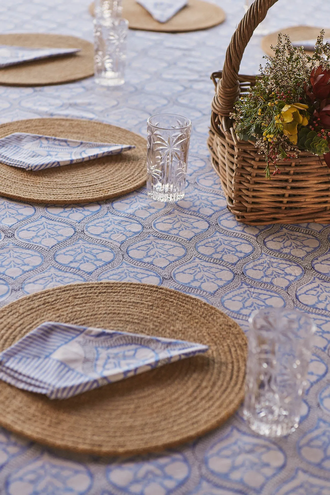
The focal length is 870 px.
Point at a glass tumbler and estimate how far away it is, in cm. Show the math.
Location: (277, 370)
Edges: (269, 435), (284, 309)
Span in the image = sqrt((284 - 269)^2 + (435 - 309)^2) = 127 px
True span ≈ 13.7 cm
Depth = focal length * true span / span in the image = 870 * 13.7 / 127 = 93.9 cm
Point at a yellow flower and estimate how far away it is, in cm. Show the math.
Location: (292, 120)
Edges: (292, 143), (295, 103)
Span in the image = sqrt((295 - 292)^2 + (143 - 103)^2) = 40 px
True span ≈ 5.8 cm
Depth = focal length * true span / span in the image = 870 * 5.8 / 40 = 126.2 cm
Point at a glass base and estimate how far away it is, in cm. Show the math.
Location: (271, 426)
Edges: (246, 422), (296, 428)
Span in the image = sqrt((296 - 246)^2 + (428 - 422)^2) = 50 px
True span ≈ 5.5 cm
Depth = focal length * true span / span in the image = 870 * 5.5 / 50 = 95.7 cm
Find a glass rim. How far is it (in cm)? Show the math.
Location: (283, 313)
Edges: (252, 311), (312, 318)
Span in the image = sqrt((312 - 252)^2 + (318 - 311)^2) = 60 px
True span ≈ 6.6 cm
Depth = focal length * true span / span in the image = 870 * 6.6 / 60 = 95.7 cm
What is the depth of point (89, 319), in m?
1.10
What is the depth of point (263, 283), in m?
1.22
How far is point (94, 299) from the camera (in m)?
1.14
